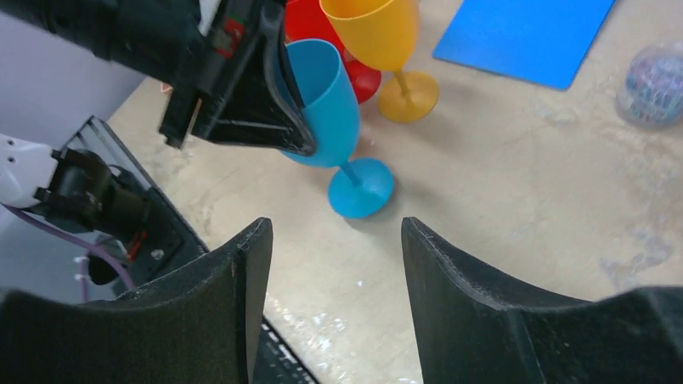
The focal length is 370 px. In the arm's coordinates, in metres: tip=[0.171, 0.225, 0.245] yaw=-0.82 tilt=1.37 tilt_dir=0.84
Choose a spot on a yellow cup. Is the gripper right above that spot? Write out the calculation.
Yellow cup: pixel (369, 31)
Spot straight below the gripper: (440, 304)
Offset right in the picture ≈ -0.008 m
Offset up in the picture ≈ 0.202 m
Picture right, in the arm's axes = (cos(yaw), sin(yaw)) = (cos(-0.82), sin(-0.82)) = (0.682, -0.731)
Picture up, in the arm's axes = (-sin(yaw), cos(yaw)) = (0.731, 0.682)
Move = offset right * picture right + offset up * picture up = -0.008 * (0.682, -0.731) + 0.202 * (0.731, 0.682) = (0.142, 0.144) m
Goal = tip + move = (0.171, 0.225) + (0.142, 0.144) = (0.313, 0.369) m
Distance to move = sqrt(0.142^2 + 0.144^2) = 0.202 m
Lined up (within 0.02 m)? 0.202 >= 0.02, so no
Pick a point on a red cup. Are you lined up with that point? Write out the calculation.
Red cup: pixel (307, 25)
Spot straight below the gripper: (440, 304)
Offset right in the picture ≈ -0.076 m
Offset up in the picture ≈ 0.251 m
Picture right, in the arm's axes = (cos(yaw), sin(yaw)) = (cos(-0.82), sin(-0.82)) = (0.682, -0.731)
Picture up, in the arm's axes = (-sin(yaw), cos(yaw)) = (0.731, 0.682)
Move = offset right * picture right + offset up * picture up = -0.076 * (0.682, -0.731) + 0.251 * (0.731, 0.682) = (0.132, 0.227) m
Goal = tip + move = (0.171, 0.225) + (0.132, 0.227) = (0.303, 0.452) m
Distance to move = sqrt(0.132^2 + 0.227^2) = 0.263 m
Lined up (within 0.02 m)? 0.263 >= 0.02, so no
